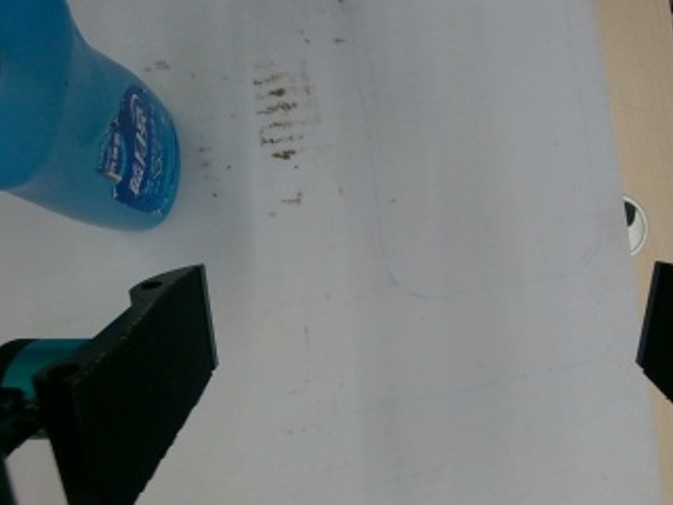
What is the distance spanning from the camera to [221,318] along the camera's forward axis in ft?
1.061

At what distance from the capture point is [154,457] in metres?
0.076

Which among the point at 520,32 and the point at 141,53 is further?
the point at 520,32

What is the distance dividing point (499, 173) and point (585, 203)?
0.076 m

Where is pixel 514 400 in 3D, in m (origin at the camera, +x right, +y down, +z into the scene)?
(0.134, 0.112, 0.335)

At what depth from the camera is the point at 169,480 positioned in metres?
0.316

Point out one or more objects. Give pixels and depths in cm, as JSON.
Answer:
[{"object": "bottle", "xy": [55, 125], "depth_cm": 17.0}]

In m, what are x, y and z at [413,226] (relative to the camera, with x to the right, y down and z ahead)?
(0.057, -0.020, 0.336)

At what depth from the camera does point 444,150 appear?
341mm

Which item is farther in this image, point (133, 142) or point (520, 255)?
point (520, 255)

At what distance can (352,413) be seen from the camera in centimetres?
32.6

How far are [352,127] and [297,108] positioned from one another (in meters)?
0.041

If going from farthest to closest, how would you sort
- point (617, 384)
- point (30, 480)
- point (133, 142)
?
point (617, 384), point (30, 480), point (133, 142)

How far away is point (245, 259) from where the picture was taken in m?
0.326

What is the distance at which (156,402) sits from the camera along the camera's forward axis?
0.077 metres

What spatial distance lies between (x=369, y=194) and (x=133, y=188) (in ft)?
0.510

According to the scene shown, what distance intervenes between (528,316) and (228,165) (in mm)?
249

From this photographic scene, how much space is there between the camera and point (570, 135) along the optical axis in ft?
1.146
